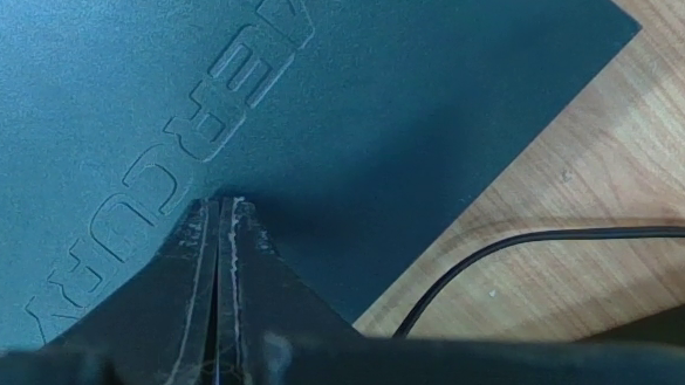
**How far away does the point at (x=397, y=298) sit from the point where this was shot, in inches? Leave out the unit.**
7.2

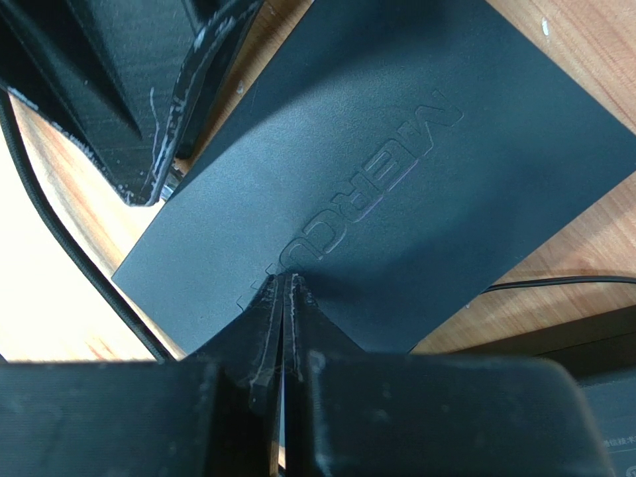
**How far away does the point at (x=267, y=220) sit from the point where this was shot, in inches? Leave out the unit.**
5.9

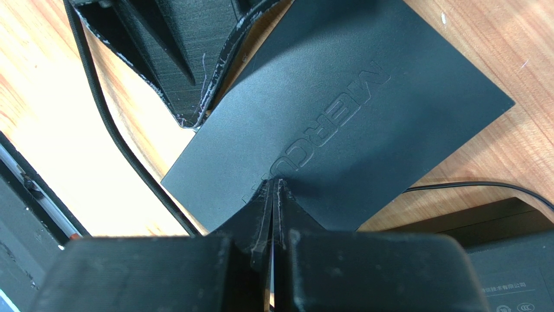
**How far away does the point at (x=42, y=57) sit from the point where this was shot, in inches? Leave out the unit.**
8.3

